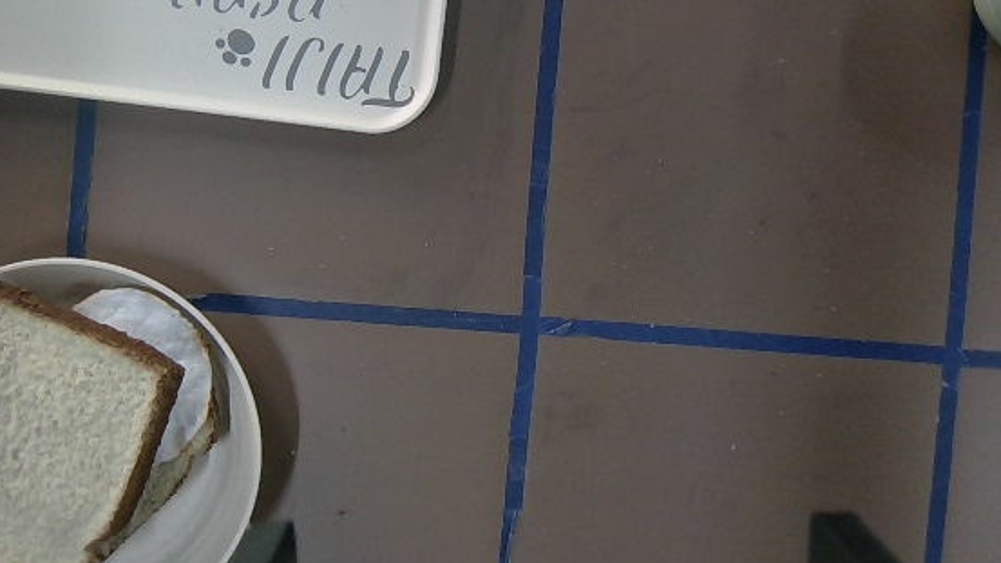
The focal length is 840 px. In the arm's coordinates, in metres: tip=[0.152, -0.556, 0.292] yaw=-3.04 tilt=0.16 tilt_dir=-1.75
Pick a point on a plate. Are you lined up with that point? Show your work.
Plate: at (185, 543)
Going straight down, the gripper lands at: (486, 360)
Gap right in the image ≈ -0.161 m
Gap up in the image ≈ -0.093 m
Image right, in the arm's axes = (cos(yaw), sin(yaw)) = (cos(-3.04), sin(-3.04)) = (-0.995, -0.101)
Image up, in the arm's axes = (-sin(yaw), cos(yaw)) = (0.101, -0.995)
Move = gap right × image right + gap up × image up = -0.161 × (-0.995, -0.101) + (-0.093) × (0.101, -0.995) = (0.151, 0.109) m
Goal = tip + move = (0.152, -0.556) + (0.151, 0.109) = (0.303, -0.447) m
Length of the move = √(0.151² + 0.109²) = 0.186 m
Lined up (within 0.02 m)? 0.186 ≥ 0.02, so no
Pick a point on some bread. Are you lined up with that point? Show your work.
Bread: at (60, 402)
Going straight down, the gripper lands at: (486, 360)
Gap right in the image ≈ -0.208 m
Gap up in the image ≈ -0.011 m
Image right, in the arm's axes = (cos(yaw), sin(yaw)) = (cos(-3.04), sin(-3.04)) = (-0.995, -0.101)
Image up, in the arm's axes = (-sin(yaw), cos(yaw)) = (0.101, -0.995)
Move = gap right × image right + gap up × image up = -0.208 × (-0.995, -0.101) + (-0.011) × (0.101, -0.995) = (0.206, 0.032) m
Goal = tip + move = (0.152, -0.556) + (0.206, 0.032) = (0.358, -0.524) m
Length of the move = √(0.206² + 0.032²) = 0.208 m
Lined up (within 0.02 m)? 0.208 ≥ 0.02, so no
